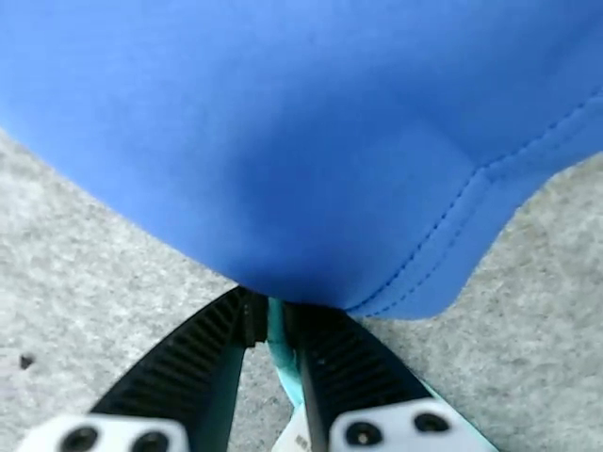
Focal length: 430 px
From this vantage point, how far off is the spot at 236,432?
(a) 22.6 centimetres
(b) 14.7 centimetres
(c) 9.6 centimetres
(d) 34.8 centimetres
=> b
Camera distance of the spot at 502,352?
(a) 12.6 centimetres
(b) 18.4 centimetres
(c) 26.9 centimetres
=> a
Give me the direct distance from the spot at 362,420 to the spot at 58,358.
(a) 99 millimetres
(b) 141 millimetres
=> a
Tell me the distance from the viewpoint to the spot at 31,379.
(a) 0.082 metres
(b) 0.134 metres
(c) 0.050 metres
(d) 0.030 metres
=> b
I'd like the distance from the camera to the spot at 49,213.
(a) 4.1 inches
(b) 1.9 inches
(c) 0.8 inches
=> a
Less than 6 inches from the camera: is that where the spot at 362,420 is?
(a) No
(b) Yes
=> b
